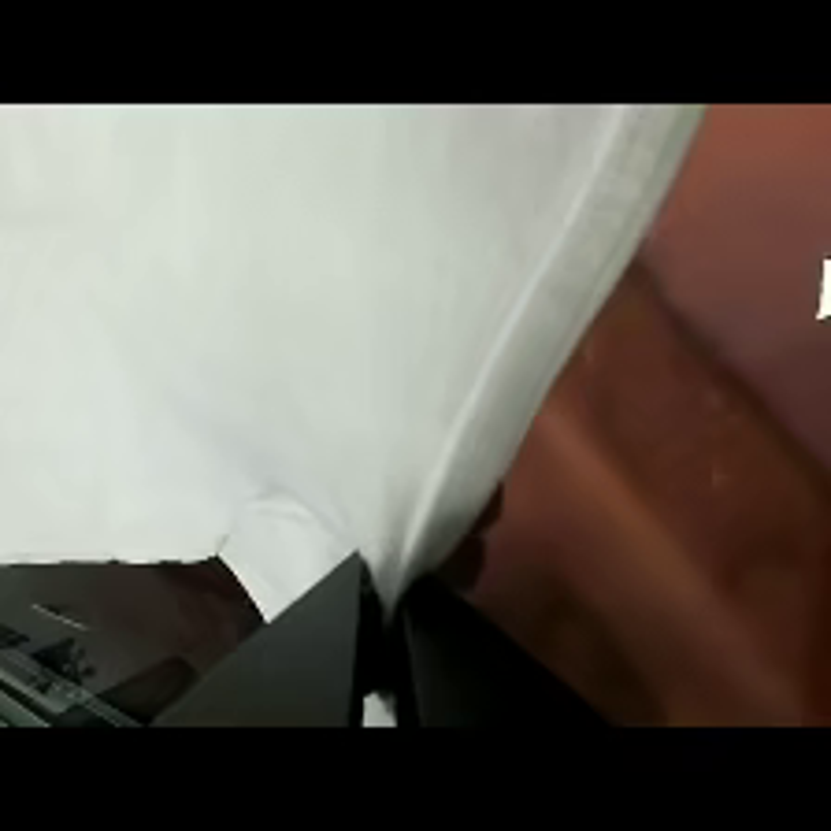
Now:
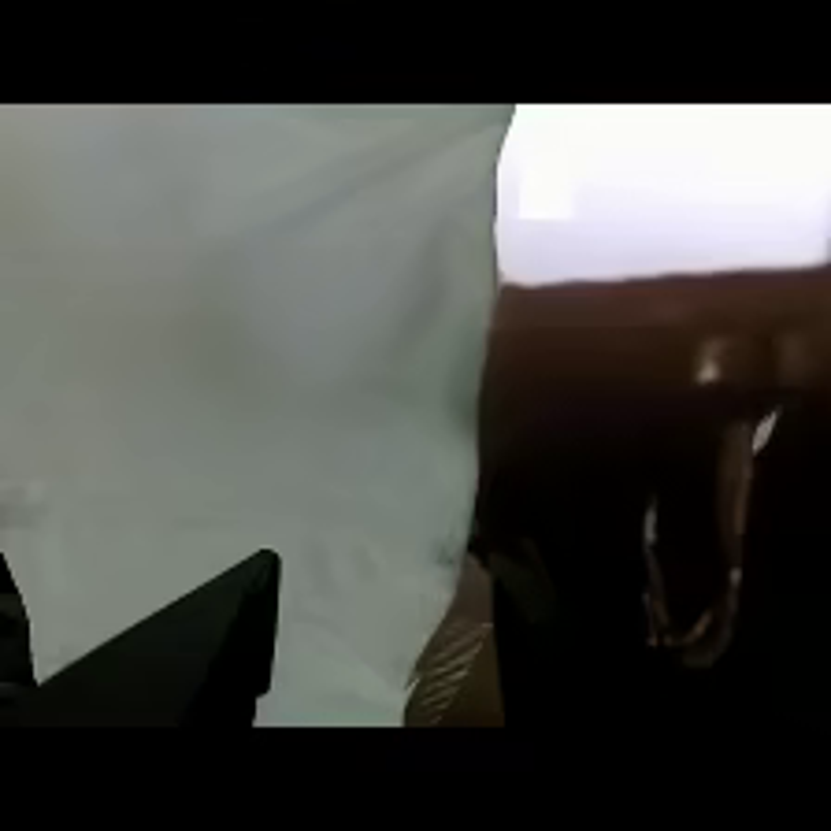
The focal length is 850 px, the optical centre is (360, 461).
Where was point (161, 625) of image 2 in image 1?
on the gripper
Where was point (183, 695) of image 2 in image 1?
on the gripper
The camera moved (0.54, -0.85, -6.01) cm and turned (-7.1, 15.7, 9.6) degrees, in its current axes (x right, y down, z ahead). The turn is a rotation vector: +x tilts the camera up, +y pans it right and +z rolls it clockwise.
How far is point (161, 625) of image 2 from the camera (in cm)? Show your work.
In image 1: it moves with the camera, so can't triangulate
Estimated depth: about 13.1 cm
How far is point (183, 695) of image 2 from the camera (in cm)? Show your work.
In image 1: it moves with the camera, so can't triangulate
Estimated depth: about 11.5 cm
